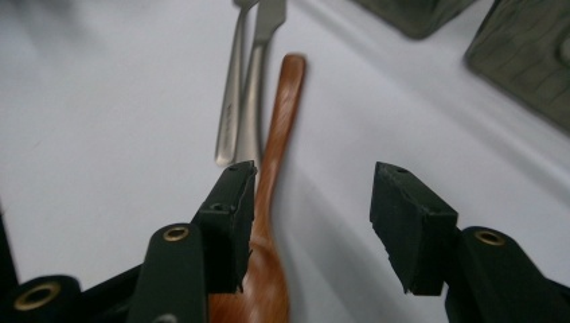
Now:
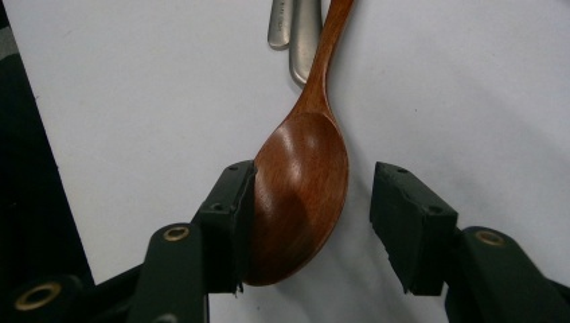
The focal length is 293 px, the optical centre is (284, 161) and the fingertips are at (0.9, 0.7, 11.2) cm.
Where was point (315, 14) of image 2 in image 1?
[256, 131]
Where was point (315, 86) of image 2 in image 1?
[260, 215]
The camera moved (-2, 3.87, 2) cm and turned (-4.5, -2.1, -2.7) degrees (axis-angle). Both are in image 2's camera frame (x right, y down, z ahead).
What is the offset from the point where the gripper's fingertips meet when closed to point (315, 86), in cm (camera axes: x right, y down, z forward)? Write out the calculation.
Same point in image 1: (260, 215)
Lens distortion: small
Without the rotation = (260, 215) rotated by (4.5, 2.1, 2.7) degrees = (269, 190)
Disparity in y = 190 - 86 = 104 px
Pixels from centre = 190 - 161 = 29 px
Depth = (focal length * move down - pixels from centre * move ahead) / disparity = (293 * 3.87 - 29 * 2) / 104 = (1133.91 - 58) / 104 = 1075.91 / 104 = 10.3 cm
Right of the camera = (x - centre x) * depth / focal length = (315 - 284) * 10.3 / 293 = 1.1 cm
Down from the camera = (y - centre y) * depth / focal length = (86 - 161) * 10.3 / 293 = -2.6 cm
Offset = (right, down, depth) - fingertips = (1.1, -2.6, 10.3) - (0.9, 0.7, 11.2) = (0.2, -3.3, -0.9) cm
Between the fingers? no
